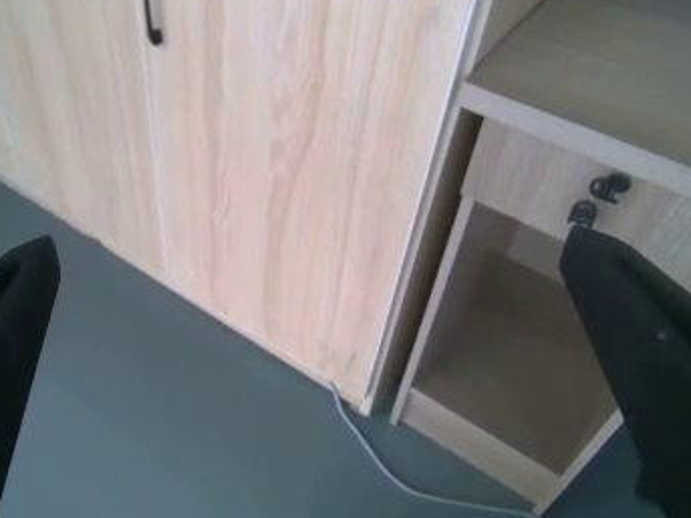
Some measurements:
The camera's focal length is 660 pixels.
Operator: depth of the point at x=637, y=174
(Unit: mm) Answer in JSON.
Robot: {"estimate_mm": 618}
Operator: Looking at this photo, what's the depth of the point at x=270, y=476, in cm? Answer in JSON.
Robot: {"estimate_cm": 100.7}
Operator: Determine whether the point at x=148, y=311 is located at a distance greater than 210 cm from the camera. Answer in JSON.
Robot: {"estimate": false}
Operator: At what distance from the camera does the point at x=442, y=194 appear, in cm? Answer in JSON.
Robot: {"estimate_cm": 76.2}
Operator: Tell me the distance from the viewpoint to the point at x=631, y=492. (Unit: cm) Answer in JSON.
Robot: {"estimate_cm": 105.8}
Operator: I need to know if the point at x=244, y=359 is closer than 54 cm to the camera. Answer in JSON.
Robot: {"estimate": false}
